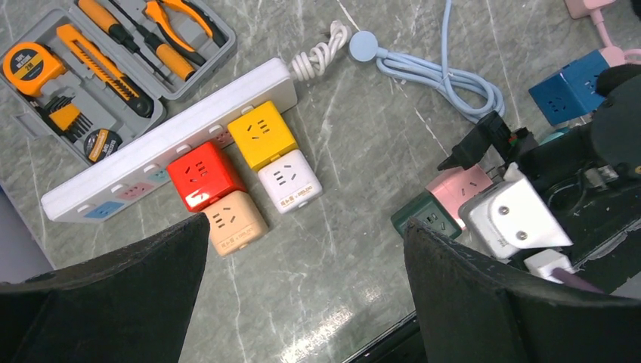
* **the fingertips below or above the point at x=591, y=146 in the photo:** below
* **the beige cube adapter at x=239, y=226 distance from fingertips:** 23 cm
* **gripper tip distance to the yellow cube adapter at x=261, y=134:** 24 cm
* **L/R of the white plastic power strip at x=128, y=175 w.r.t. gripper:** left
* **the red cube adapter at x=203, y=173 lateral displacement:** left 12 cm
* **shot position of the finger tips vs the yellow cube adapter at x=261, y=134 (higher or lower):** lower
